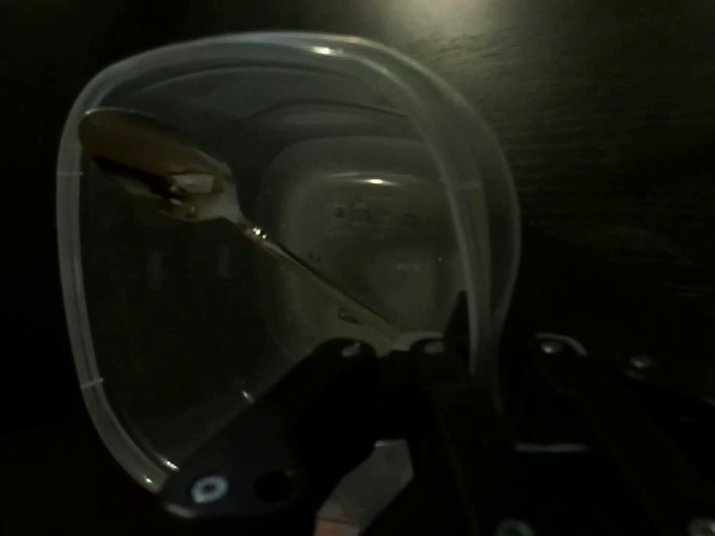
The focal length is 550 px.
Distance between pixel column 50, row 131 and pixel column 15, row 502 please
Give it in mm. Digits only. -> 337
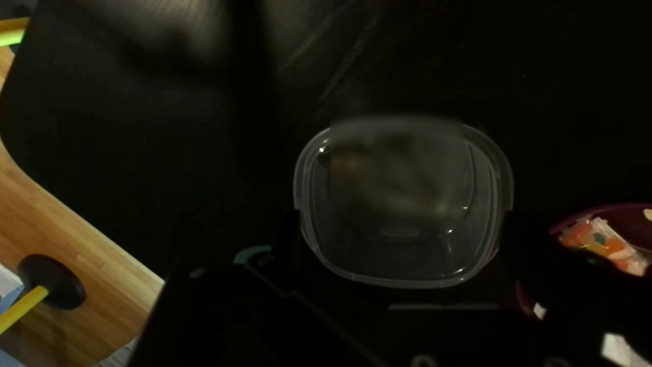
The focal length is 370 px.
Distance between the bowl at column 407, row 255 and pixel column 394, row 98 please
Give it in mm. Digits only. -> 152
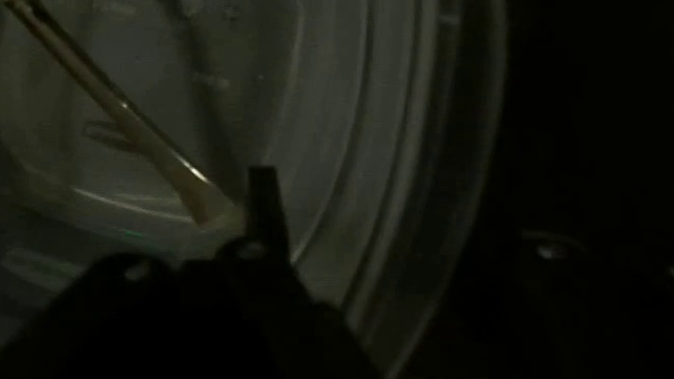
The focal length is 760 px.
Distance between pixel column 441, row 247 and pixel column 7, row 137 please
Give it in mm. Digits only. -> 122
